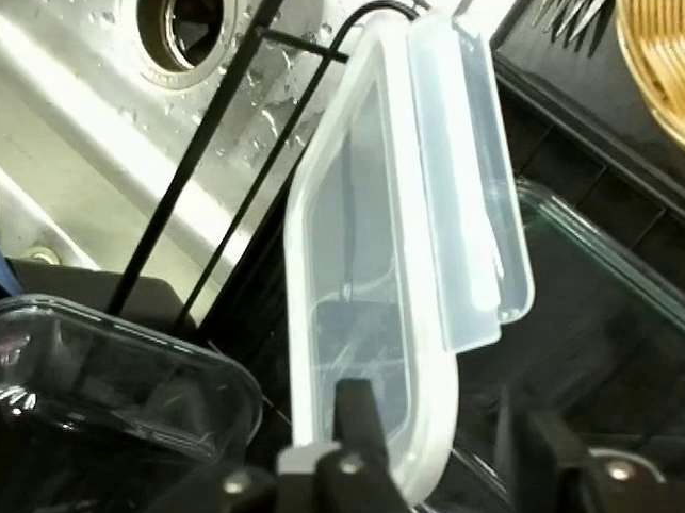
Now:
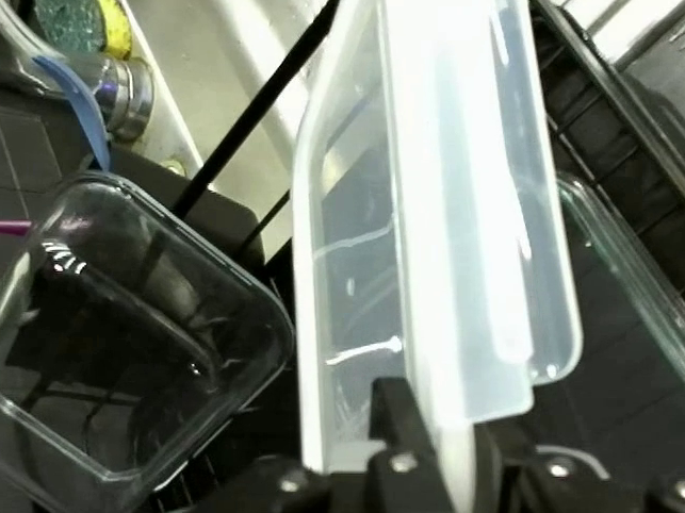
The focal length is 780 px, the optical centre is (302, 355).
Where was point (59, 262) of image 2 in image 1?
[16, 405]
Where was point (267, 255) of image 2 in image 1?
[198, 320]
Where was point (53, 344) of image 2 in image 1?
[12, 483]
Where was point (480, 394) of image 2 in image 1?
moved
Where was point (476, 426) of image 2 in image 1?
moved
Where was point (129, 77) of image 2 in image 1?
out of view
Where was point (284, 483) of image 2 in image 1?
on the gripper
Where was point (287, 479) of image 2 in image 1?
on the gripper
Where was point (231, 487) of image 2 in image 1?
on the gripper
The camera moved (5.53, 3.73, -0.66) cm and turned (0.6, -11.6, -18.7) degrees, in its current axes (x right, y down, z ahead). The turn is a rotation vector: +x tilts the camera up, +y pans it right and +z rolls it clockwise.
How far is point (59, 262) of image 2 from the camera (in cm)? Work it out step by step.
Same point in image 1: (16, 405)
Lens distortion: small
With the camera's turn undone = (16, 405) rotated by (-0.6, 11.6, 18.7) degrees = (180, 346)
Disparity in x = 180 - 59 = 121 px
Pixels from centre = 180 - 302 = -122 px
Depth = (focal length * move right - pixels from centre * move ahead) / disparity = (780 * 5.53 - (-122) * (-0.66)) / 121 = (4313.4 - 80.52) / 121 = 4232.88 / 121 = 35.0 cm
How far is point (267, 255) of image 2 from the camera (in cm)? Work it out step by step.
Same point in image 1: (198, 320)
Lens distortion: small
With the camera's turn undone = (198, 320) rotated by (-0.6, 11.6, 18.7) degrees = (369, 322)
Disparity in x = 369 - 267 = 102 px
Pixels from centre = 369 - 302 = 67 px
Depth = (focal length * move right - pixels from centre * move ahead) / disparity = (780 * 5.53 - 67 * (-0.66)) / 102 = (4313.4 - (-44.22)) / 102 = 4357.62 / 102 = 42.7 cm
